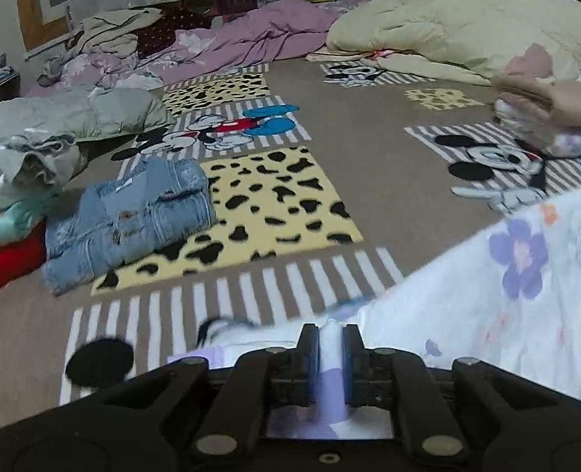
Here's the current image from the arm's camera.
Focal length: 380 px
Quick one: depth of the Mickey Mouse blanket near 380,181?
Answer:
484 millimetres
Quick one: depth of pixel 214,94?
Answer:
917 millimetres
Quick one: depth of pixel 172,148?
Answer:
664 millimetres
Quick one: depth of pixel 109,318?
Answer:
345 millimetres
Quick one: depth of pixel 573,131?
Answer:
456 millimetres
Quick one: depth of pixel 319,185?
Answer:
488 millimetres
